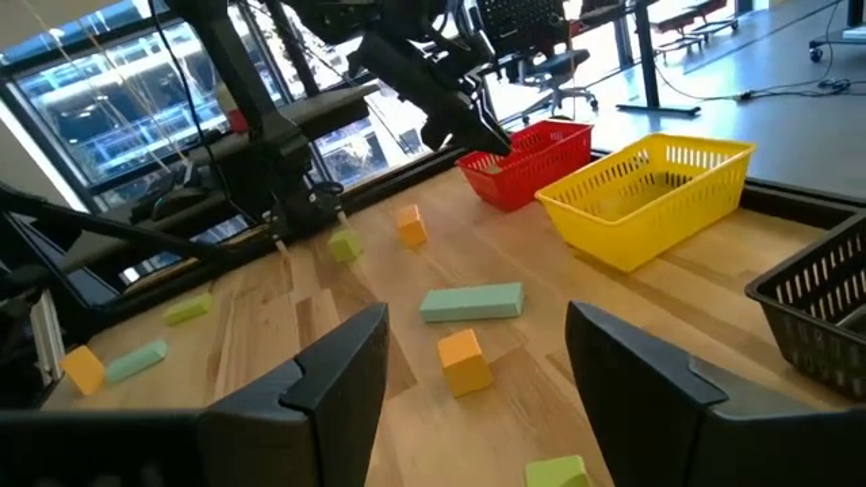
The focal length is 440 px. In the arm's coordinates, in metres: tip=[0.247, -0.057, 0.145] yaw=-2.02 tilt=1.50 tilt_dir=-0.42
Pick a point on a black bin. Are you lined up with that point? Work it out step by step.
Black bin: pixel (809, 292)
Where the gripper would land if lowered vertically: below the picture
Error right in the picture: about 0.165 m
Error up in the picture: about 0.123 m
Picture right, in the arm's axes = (cos(yaw), sin(yaw)) = (cos(-2.02), sin(-2.02)) = (-0.434, -0.901)
Picture up, in the arm's axes = (-sin(yaw), cos(yaw)) = (0.901, -0.434)
Move = error right * picture right + error up * picture up = 0.165 * (-0.434, -0.901) + 0.123 * (0.901, -0.434) = (0.039, -0.202) m
Goal = tip + move = (0.247, -0.057) + (0.039, -0.202) = (0.286, -0.259) m
Length of the move = sqrt(0.039^2 + (-0.202)^2) = 0.206 m
Lined up (within 0.02 m)? 0.206 >= 0.02, so no
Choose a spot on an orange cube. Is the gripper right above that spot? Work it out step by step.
Orange cube: pixel (410, 223)
Where the gripper would land if lowered vertically: below the picture
Error right in the picture: about -0.094 m
Error up in the picture: about 0.405 m
Picture right, in the arm's axes = (cos(yaw), sin(yaw)) = (cos(-2.02), sin(-2.02)) = (-0.434, -0.901)
Picture up, in the arm's axes = (-sin(yaw), cos(yaw)) = (0.901, -0.434)
Move = error right * picture right + error up * picture up = -0.094 * (-0.434, -0.901) + 0.405 * (0.901, -0.434) = (0.406, -0.091) m
Goal = tip + move = (0.247, -0.057) + (0.406, -0.091) = (0.653, -0.148) m
Length of the move = sqrt(0.406^2 + (-0.091)^2) = 0.416 m
Lined up (within 0.02 m)? 0.416 >= 0.02, so no
